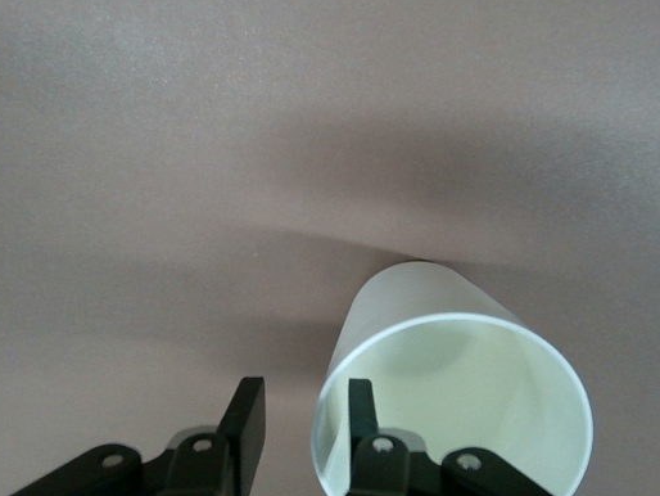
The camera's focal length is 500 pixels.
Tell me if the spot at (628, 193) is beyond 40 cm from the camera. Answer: No
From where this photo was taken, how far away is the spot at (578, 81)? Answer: Close to 18.9 cm.
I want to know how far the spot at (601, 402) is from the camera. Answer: About 22.7 cm.
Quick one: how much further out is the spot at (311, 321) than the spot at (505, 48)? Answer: I'd say 3.2 cm.
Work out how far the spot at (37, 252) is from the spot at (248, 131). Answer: The distance is about 10.6 cm.
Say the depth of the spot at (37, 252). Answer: That's 21.3 cm.
